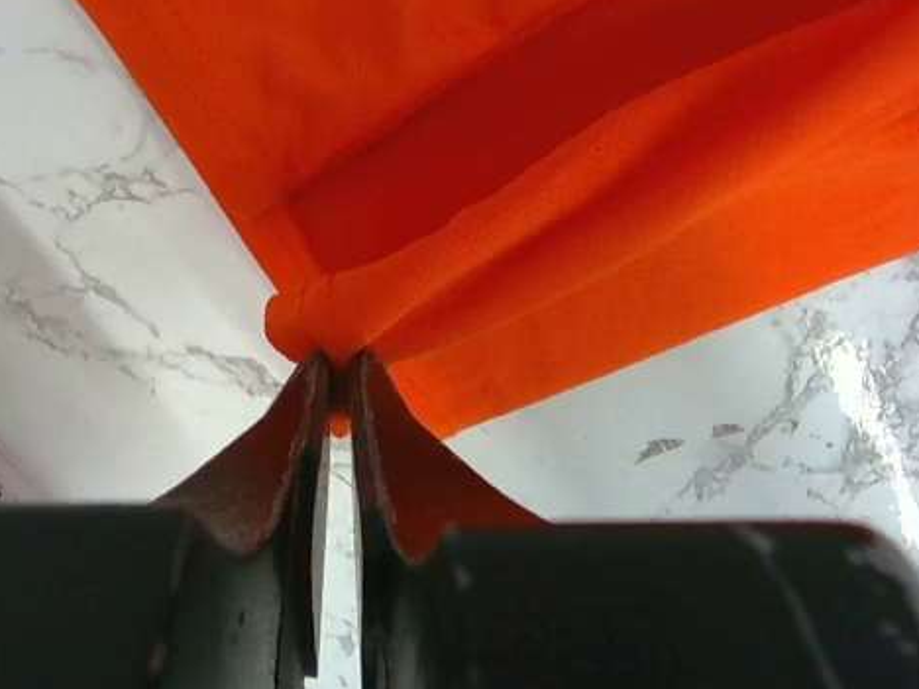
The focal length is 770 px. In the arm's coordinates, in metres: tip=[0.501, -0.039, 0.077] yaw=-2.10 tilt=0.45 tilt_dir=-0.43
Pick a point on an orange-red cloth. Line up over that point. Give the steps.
Orange-red cloth: at (552, 85)
Where the gripper would land: (351, 255)
Gap right in the picture ≈ 0.048 m
Gap up in the picture ≈ 0.042 m
Picture right, in the arm's axes = (cos(yaw), sin(yaw)) = (cos(-2.10), sin(-2.10)) = (-0.505, -0.863)
Picture up, in the arm's axes = (-sin(yaw), cos(yaw)) = (0.863, -0.505)
Move = gap right · picture right + gap up · picture up = 0.048 · (-0.505, -0.863) + 0.042 · (0.863, -0.505) = (0.012, -0.063) m
New position = tip + move = (0.501, -0.039) + (0.012, -0.063) = (0.513, -0.102) m
Length of the move = √(0.012² + (-0.063)²) = 0.064 m
Already lined up (within 0.02 m)? 0.064 ≥ 0.02, so no
